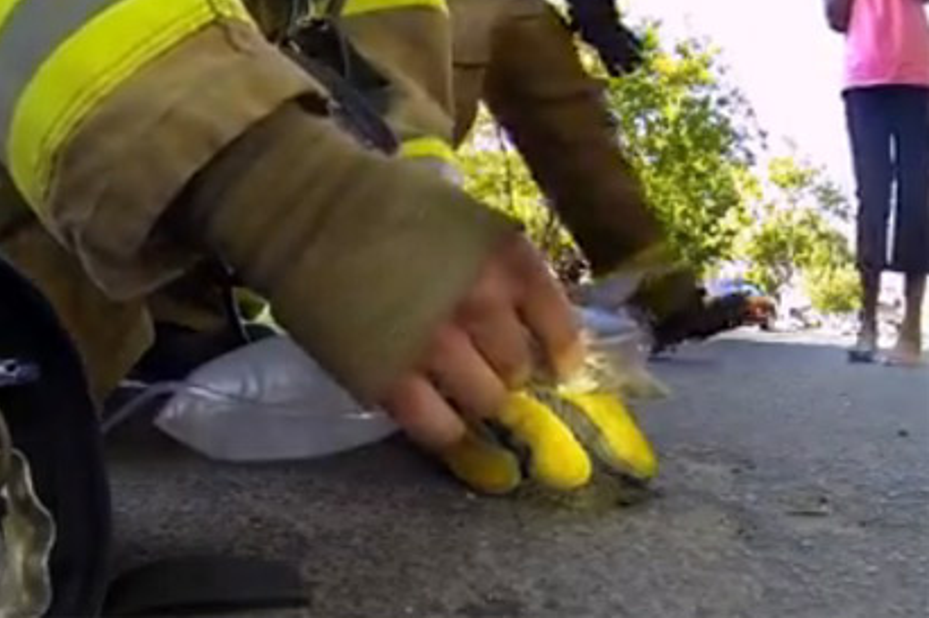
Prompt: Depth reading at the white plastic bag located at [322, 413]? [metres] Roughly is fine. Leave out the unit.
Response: 1.2

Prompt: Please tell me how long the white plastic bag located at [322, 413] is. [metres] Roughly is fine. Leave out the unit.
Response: 0.3

